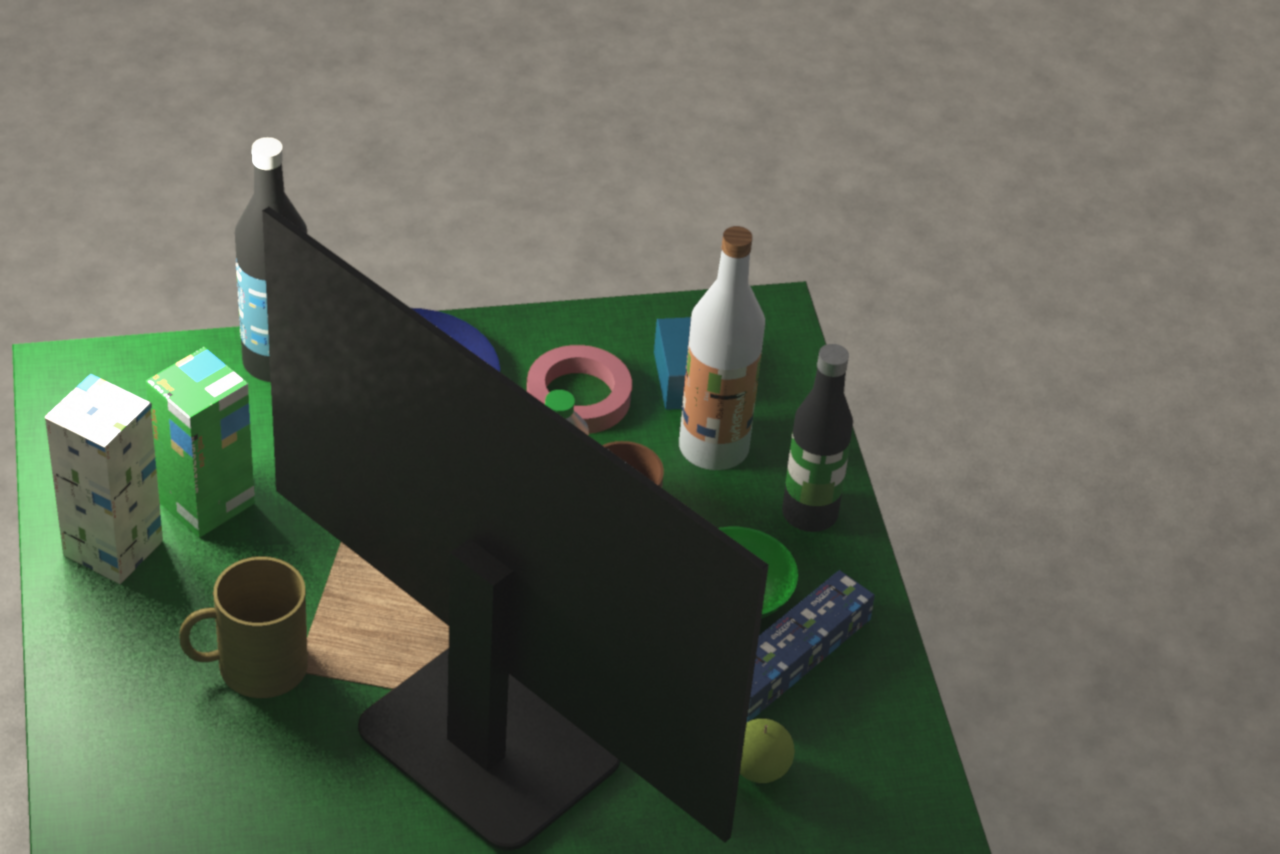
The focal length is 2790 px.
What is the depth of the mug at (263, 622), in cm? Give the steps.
Real size ~ 12.7 cm
Opposite edges: (222, 677), (299, 575)
Size in the image = sqrt((299 - 222)**2 + (677 - 575)**2) = 128 px
Distance = focal length * real size / size in the image = 2790 * 12.7 / 128 = 276.8 cm
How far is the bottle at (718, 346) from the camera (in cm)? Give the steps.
Real size ~ 7.3 cm
Opposite edges: (689, 343), (760, 352)
Size in the image = sqrt((760 - 689)**2 + (352 - 343)**2) = 72 px
Distance = focal length * real size / size in the image = 2790 * 7.3 / 72 = 282.9 cm
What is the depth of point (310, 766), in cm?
268.3
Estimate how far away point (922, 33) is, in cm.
491.7
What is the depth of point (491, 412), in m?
2.389
